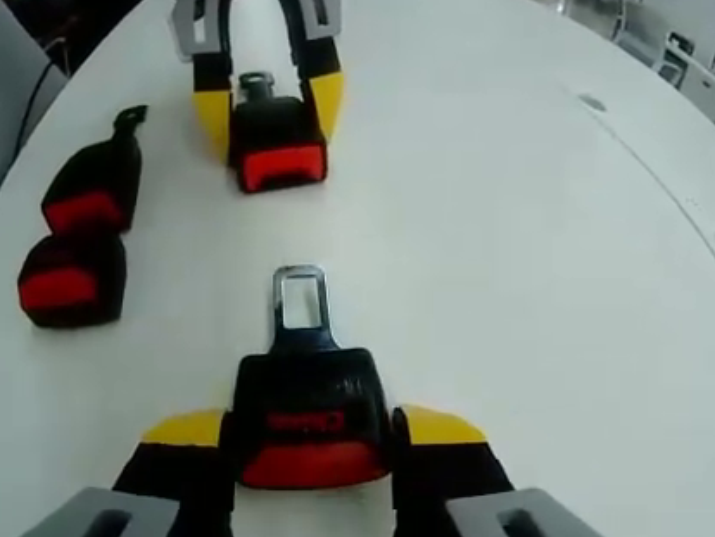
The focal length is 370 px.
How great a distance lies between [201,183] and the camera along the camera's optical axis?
0.666 feet

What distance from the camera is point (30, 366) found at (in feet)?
0.387

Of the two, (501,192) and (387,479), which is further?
(501,192)

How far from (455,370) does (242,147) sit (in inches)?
6.08

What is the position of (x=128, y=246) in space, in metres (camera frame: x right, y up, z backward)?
(-0.122, 0.012, -0.169)

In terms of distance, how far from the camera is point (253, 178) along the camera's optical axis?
18.8 centimetres

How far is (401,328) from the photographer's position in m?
0.159

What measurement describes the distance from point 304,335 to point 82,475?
111mm

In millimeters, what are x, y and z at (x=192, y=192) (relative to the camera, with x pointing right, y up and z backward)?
(-97, 45, -198)

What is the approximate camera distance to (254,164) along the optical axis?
184 mm

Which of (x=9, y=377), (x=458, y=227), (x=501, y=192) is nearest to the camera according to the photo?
(x=9, y=377)

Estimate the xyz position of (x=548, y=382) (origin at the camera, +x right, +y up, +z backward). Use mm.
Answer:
(90, -52, -148)

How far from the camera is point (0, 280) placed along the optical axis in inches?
5.56

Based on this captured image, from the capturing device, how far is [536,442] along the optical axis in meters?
0.131

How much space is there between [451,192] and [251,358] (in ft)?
0.511

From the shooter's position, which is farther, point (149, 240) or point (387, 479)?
point (149, 240)

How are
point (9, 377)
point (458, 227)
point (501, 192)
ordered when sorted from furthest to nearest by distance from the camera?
point (501, 192)
point (458, 227)
point (9, 377)

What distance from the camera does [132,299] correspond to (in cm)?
15.0

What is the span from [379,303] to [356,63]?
0.887 ft

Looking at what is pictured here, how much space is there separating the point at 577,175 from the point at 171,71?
0.395 meters

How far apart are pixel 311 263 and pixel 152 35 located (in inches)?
19.01

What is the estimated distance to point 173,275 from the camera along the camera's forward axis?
0.162m

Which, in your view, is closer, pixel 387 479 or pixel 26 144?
pixel 387 479
